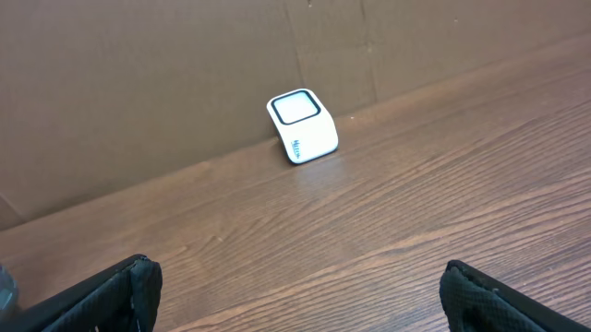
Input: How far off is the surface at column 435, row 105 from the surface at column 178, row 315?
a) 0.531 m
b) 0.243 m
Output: a)
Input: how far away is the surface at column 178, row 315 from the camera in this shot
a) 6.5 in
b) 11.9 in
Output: b)
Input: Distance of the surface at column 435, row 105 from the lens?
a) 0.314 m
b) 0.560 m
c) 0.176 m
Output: b)
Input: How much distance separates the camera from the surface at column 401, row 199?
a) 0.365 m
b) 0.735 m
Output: a)
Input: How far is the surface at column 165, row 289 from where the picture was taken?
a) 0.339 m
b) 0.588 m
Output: a)
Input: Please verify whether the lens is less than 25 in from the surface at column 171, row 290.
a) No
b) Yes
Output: b)
